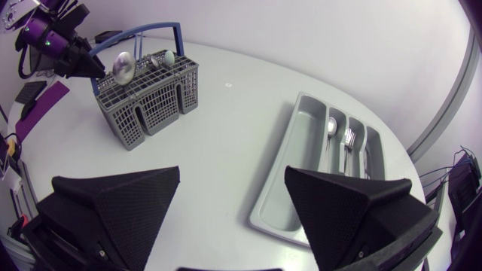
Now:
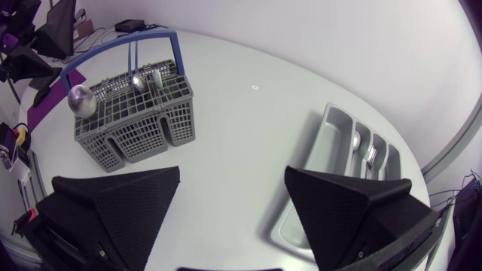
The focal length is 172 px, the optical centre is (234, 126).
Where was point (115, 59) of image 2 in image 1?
hidden
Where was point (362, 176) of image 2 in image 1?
[342, 160]
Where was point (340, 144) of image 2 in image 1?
[315, 131]
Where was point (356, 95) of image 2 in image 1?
[331, 86]
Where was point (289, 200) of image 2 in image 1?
[265, 183]
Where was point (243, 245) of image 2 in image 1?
[225, 232]
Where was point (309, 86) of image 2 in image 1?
[283, 80]
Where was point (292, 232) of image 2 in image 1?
[272, 216]
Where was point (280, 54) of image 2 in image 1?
[253, 53]
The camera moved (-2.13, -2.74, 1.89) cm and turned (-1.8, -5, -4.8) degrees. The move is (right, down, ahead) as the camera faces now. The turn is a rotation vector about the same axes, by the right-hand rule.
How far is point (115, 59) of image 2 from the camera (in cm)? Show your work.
Match in image 1: hidden, so can't triangulate
Depth ≈ 56.6 cm
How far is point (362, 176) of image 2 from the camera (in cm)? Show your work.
Match in image 1: (342, 160)
Lens distortion: too large to triangulate
Depth ≈ 29.4 cm
